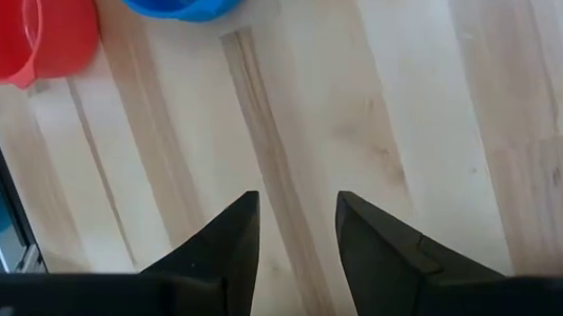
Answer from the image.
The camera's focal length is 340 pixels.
[request] Using depth, how far is the spot at pixel 325,189 from the spot at pixel 85,238 (centimeters)? Format: JSON
[reply] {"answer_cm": 20.5}
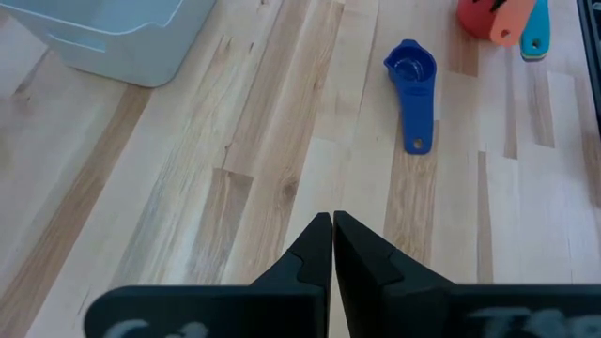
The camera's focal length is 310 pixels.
[request] Using depth, how far is the spot at pixel 33,259 from the spot at pixel 82,281 (centimeters)? Format: JSON
[reply] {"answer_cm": 4.7}
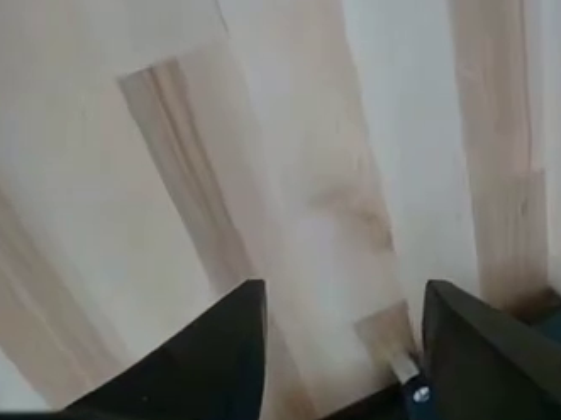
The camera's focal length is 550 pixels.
[request] Using depth, how far is the spot at pixel 92,349 from the spot at pixel 2,351 (centimeters)? Format: JSON
[reply] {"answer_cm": 3.4}
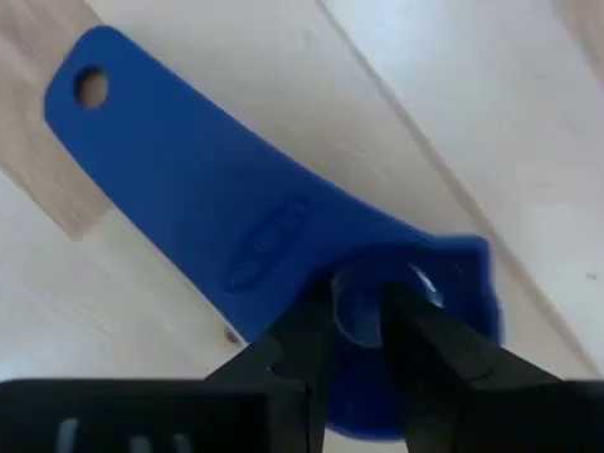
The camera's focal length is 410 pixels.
[request] Using depth, how far is the spot at pixel 394,277 from the spot at pixel 384,356 (centimeters)? Format: JSON
[reply] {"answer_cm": 2.1}
